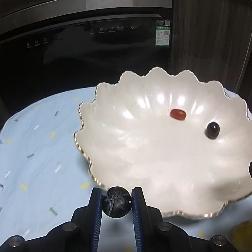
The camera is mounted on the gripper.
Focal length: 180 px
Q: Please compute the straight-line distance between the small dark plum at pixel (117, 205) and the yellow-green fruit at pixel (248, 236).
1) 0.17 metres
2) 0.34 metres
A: 1
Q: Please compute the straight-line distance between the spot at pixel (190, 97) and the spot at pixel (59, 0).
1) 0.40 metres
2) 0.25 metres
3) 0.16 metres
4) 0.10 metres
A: 1
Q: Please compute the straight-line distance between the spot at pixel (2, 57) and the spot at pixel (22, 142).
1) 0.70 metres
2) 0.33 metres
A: 2
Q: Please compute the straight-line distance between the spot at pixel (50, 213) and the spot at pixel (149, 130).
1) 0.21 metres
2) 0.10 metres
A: 1
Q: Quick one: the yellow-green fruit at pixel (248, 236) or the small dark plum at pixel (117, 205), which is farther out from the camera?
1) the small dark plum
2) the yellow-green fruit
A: 2
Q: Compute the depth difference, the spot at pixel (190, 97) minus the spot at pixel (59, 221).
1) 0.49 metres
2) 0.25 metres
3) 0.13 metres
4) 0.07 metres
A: 3
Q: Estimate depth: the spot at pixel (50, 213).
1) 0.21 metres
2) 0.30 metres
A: 1
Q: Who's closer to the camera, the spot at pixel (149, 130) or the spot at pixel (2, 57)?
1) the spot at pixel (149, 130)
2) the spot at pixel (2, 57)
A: 1
